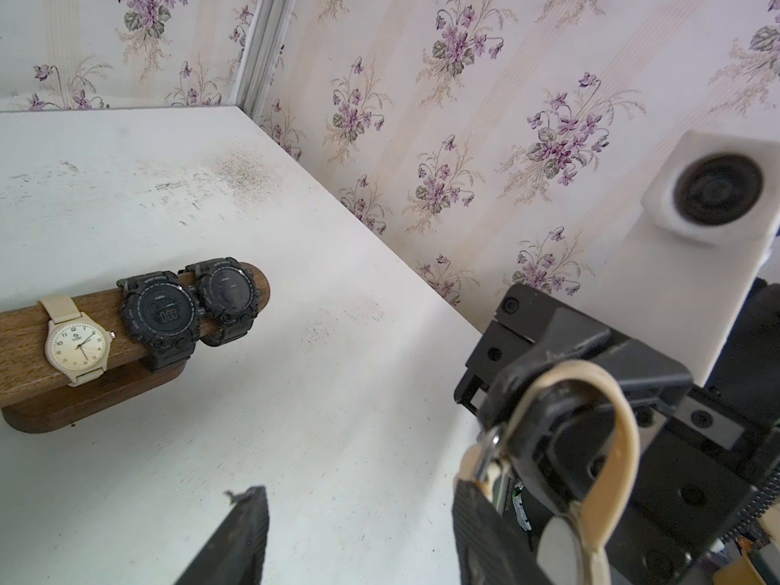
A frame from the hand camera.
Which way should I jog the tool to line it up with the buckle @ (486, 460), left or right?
right
